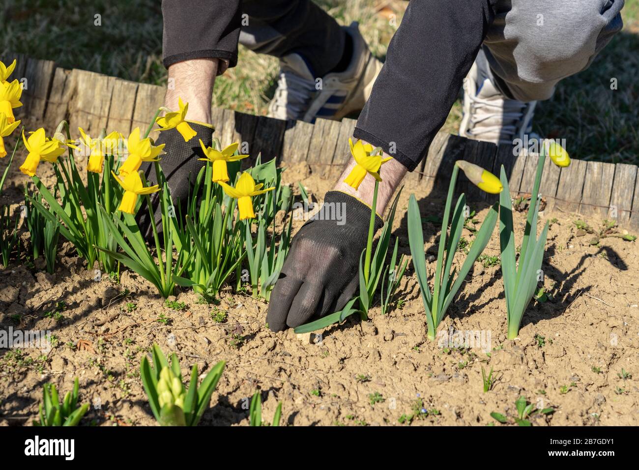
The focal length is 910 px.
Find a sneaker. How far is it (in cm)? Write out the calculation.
Pixel: (332, 89)
Edges: (269, 108), (380, 63)
Span in the image = sqrt((380 - 269)^2 + (108 - 63)^2) = 120 px
Actual span: about 16.7 cm
Depth = focal length * actual span / span in the image = 910 * 16.7 / 120 = 126.6 cm
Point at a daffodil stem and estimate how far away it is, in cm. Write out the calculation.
Pixel: (443, 249)
Edges: (434, 329), (455, 164)
Span in the image = sqrt((455 - 434)^2 + (329 - 164)^2) = 166 px
Actual span: about 14.8 cm
Depth = focal length * actual span / span in the image = 910 * 14.8 / 166 = 81.1 cm
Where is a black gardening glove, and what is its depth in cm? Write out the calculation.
Pixel: (321, 264)
Edges: (279, 331), (360, 201)
Span in the image = sqrt((360 - 279)^2 + (331 - 201)^2) = 153 px
Actual span: about 14.0 cm
Depth = focal length * actual span / span in the image = 910 * 14.0 / 153 = 83.3 cm
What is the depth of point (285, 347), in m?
0.831
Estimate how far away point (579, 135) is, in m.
1.283
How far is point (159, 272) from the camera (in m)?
0.865
